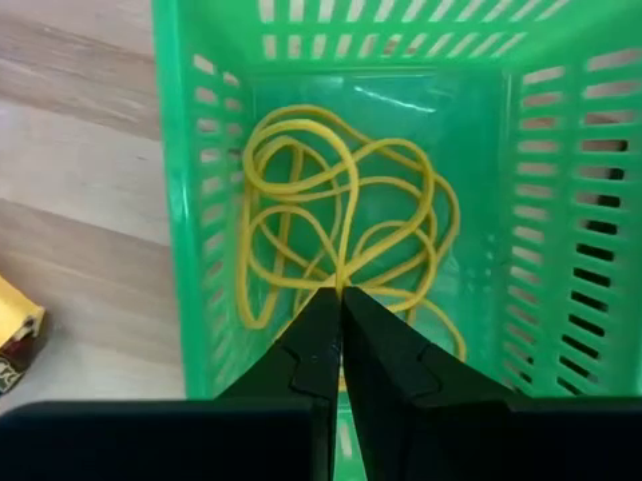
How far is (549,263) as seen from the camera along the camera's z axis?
137 millimetres

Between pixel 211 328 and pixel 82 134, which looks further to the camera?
pixel 82 134

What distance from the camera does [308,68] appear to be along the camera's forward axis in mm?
136

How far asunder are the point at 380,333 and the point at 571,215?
0.080 meters

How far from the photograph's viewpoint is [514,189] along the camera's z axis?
0.486ft

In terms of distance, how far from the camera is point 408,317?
15.7cm

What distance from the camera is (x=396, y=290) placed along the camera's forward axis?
0.154 metres

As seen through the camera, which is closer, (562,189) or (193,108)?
(193,108)

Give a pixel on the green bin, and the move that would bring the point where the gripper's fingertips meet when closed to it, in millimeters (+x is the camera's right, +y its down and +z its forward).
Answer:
(216, 241), offset (-34, -18, 0)

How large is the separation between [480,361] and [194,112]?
135mm

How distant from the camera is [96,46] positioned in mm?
134

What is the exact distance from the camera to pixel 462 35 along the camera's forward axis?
0.122 meters

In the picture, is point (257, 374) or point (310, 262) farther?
point (310, 262)

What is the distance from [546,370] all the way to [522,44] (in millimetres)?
100

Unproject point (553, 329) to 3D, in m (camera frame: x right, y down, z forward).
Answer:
(0.072, 0.028, 0.136)

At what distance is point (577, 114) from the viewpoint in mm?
121

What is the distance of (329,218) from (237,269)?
36mm

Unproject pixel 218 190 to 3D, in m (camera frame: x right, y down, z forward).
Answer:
(-0.026, -0.013, 0.111)
